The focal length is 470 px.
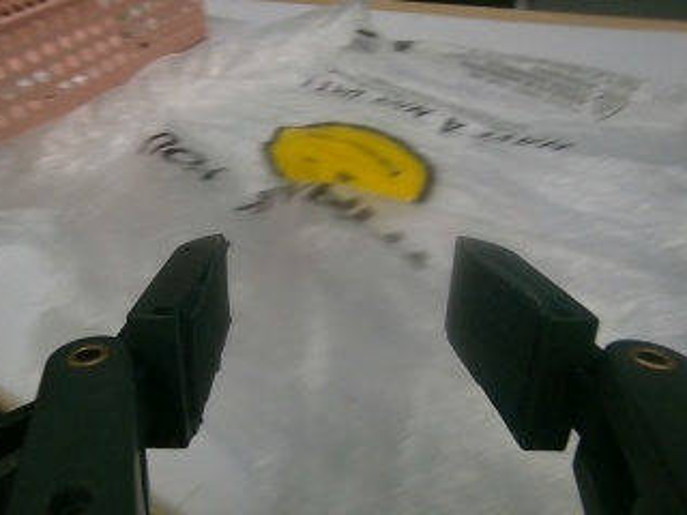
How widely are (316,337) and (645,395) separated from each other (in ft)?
0.496

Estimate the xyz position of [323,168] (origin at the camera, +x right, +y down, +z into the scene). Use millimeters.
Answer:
(-14, -56, 296)

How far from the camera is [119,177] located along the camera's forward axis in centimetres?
29.8

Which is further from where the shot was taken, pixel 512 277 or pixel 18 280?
pixel 18 280

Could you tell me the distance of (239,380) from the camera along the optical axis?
19.1 centimetres

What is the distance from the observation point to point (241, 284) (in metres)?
0.229

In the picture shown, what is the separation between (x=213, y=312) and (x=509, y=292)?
0.176 feet

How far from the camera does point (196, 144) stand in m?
0.320

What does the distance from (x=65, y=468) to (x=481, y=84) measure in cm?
38.2

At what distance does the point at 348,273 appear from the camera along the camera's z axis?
0.764ft

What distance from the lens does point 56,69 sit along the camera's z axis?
0.359 m

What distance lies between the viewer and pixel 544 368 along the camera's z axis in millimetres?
77

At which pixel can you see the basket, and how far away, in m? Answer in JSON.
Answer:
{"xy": [9, 54], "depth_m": 0.321}

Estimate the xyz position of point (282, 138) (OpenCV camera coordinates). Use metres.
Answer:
(-0.043, -0.083, 0.321)

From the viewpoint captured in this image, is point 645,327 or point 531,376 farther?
point 645,327

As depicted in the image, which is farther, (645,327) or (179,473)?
(645,327)

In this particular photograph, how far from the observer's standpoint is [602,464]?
7.0cm

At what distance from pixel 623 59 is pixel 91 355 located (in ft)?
1.493
